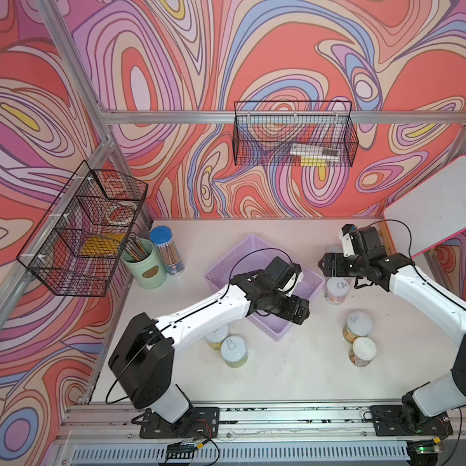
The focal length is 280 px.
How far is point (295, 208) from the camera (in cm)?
123.3
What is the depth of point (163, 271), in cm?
100.9
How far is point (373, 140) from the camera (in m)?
1.005
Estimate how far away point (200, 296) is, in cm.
54.4
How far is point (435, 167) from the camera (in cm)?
108.0
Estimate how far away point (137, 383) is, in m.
0.440
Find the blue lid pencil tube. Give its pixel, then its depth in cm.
(162, 237), 90.6 cm
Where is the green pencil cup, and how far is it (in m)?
(140, 258), 0.939 m
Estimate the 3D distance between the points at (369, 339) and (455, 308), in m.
0.374
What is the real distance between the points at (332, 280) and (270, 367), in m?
0.342
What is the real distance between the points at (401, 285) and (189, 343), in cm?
42.3
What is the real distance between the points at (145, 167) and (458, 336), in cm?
107.3
